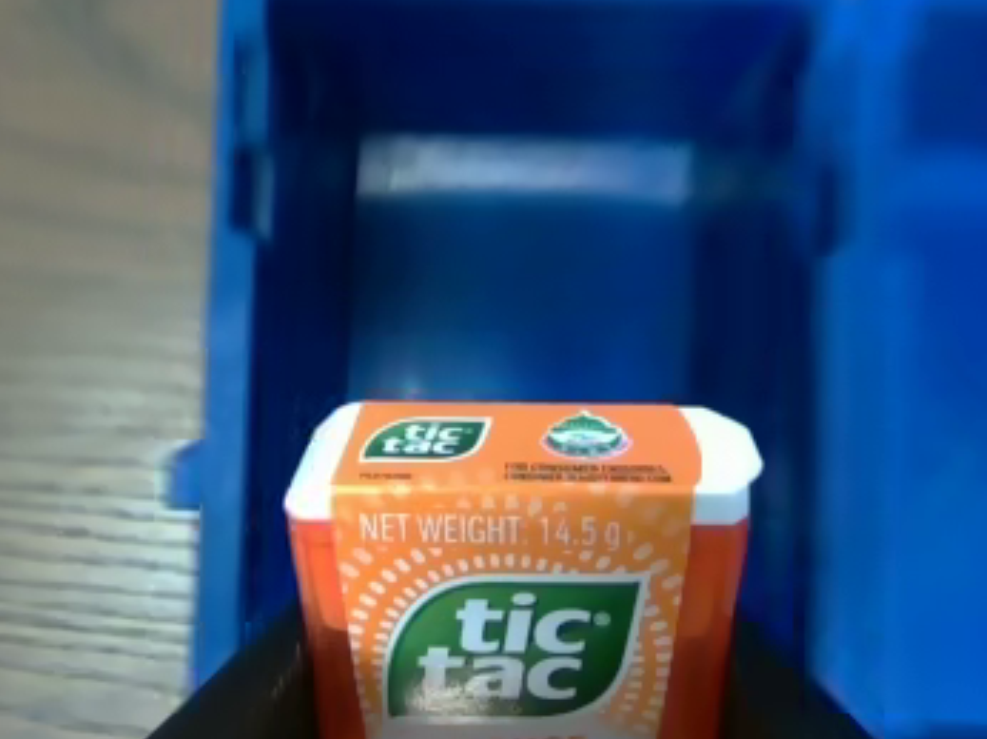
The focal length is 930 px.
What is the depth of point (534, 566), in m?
0.069
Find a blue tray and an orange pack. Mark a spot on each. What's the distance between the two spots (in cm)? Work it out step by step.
Blue tray: pixel (606, 181), depth ≈ 21.3 cm
Orange pack: pixel (523, 529), depth ≈ 6.9 cm
Offset in the image plane ≈ 5.2 cm
Depth offset = 21.3 - 6.9 = 14.4 cm
Straight-line distance = sqrt(offset in the image plane^2 + depth offset^2) = sqrt(5.2^2 + 14.4^2) = 15.3 cm
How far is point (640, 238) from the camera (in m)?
0.213
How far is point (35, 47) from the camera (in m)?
0.223
